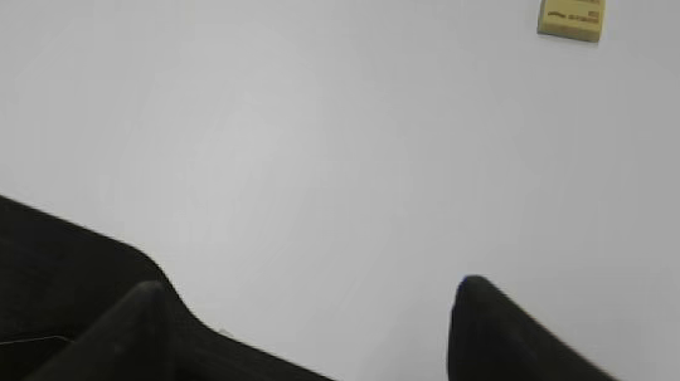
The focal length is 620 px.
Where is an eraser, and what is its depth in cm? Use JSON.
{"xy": [574, 16], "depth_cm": 33.8}
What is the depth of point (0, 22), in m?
0.36
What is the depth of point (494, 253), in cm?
31.3
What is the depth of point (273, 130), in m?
0.34
